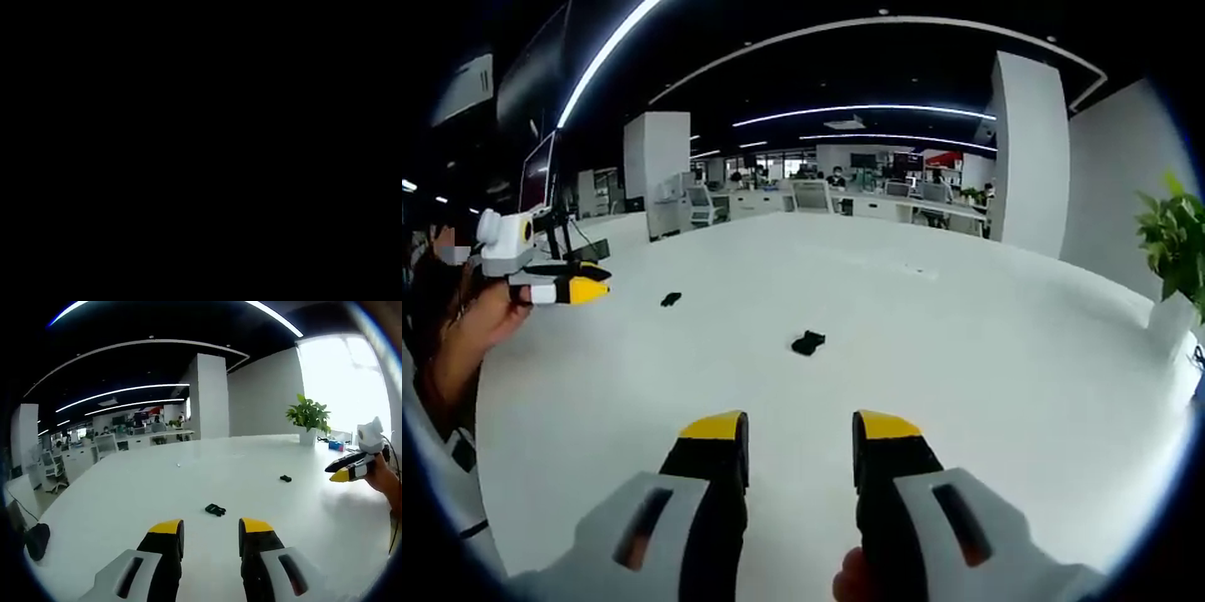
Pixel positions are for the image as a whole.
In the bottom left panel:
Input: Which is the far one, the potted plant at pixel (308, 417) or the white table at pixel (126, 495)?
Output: The potted plant
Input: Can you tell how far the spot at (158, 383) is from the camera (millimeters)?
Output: About 3824 millimeters
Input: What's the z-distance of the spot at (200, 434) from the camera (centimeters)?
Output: About 270.1 centimeters
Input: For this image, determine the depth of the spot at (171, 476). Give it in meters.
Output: About 0.369 meters
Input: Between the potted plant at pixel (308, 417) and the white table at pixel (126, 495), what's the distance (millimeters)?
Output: About 1017 millimeters
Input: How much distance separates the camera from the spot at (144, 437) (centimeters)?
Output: About 206.4 centimeters
